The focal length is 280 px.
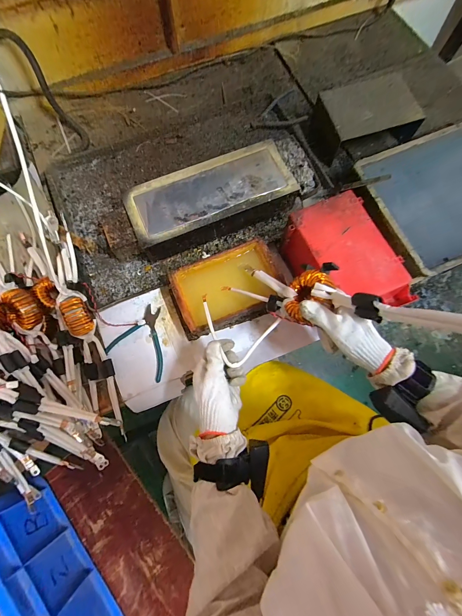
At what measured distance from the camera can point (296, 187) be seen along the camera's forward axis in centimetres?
56.6

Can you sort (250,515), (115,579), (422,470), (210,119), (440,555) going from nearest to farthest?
1. (440,555)
2. (422,470)
3. (250,515)
4. (115,579)
5. (210,119)

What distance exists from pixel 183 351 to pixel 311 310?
0.284m

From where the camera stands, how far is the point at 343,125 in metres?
0.639

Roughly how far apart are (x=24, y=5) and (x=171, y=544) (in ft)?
3.846

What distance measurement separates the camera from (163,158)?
68.7cm

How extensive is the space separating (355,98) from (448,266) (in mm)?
450

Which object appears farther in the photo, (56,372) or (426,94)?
(426,94)

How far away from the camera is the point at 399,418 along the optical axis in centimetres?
34.1

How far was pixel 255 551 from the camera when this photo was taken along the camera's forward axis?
313 millimetres

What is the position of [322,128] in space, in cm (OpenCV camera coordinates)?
(22.8, -44.8, 68.9)

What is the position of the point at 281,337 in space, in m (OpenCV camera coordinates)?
(0.102, 0.059, 0.561)

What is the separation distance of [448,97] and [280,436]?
3.164 feet

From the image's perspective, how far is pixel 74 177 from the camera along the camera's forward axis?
67.3 centimetres

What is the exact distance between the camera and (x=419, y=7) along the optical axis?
105.0 cm

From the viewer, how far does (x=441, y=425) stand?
1.138ft

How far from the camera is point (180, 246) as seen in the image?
56.6 cm

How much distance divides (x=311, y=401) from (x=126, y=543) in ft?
1.615

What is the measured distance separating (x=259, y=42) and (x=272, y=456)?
1.089m

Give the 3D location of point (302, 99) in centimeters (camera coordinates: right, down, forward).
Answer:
(20.0, -58.0, 76.9)

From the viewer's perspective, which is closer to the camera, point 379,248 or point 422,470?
point 422,470

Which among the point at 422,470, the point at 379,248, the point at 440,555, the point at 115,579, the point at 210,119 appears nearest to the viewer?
the point at 440,555

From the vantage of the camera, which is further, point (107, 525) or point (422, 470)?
point (107, 525)
